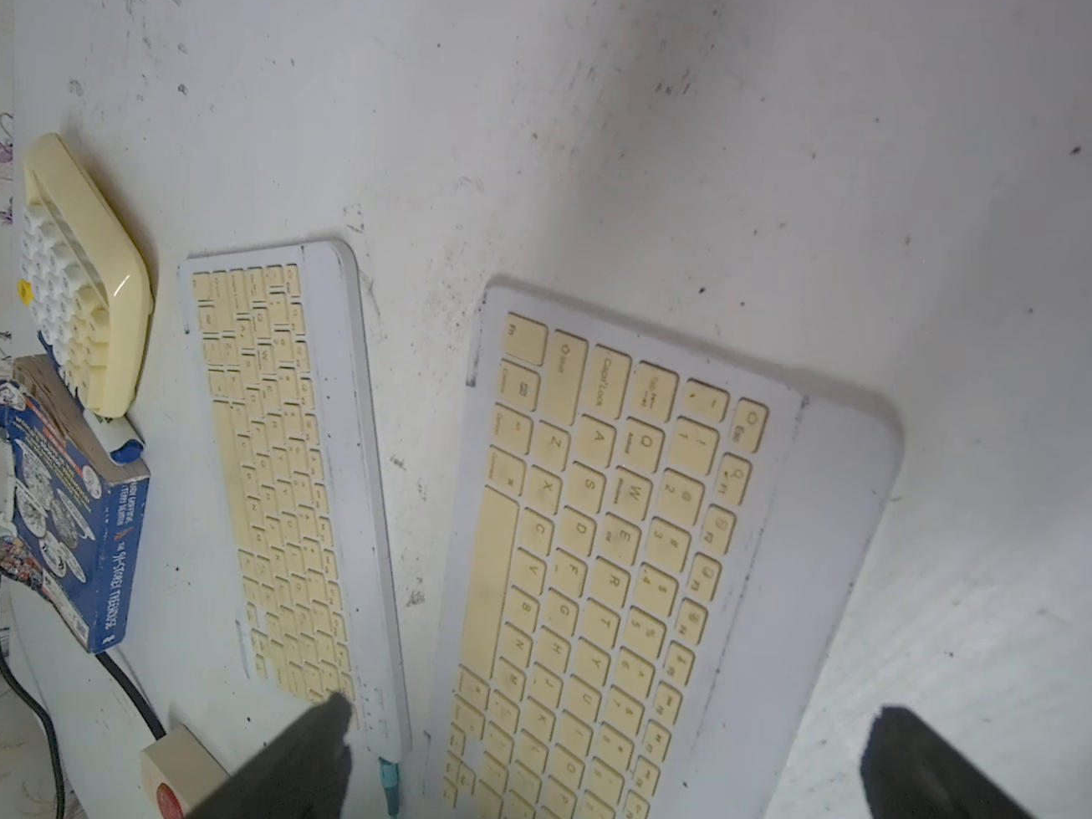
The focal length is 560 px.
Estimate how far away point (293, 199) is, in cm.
26.5
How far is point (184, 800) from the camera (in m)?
0.406
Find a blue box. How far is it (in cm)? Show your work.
Pixel: (81, 495)
Edge pixels: (43, 355), (119, 640)
Size in the image = √((119 - 43)² + (640 - 355)²) = 295 px
True size ≈ 22.9 cm
Depth = focal length · true size / size in the image = 560 · 22.9 / 295 = 43.5 cm
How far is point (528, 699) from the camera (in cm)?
24.2
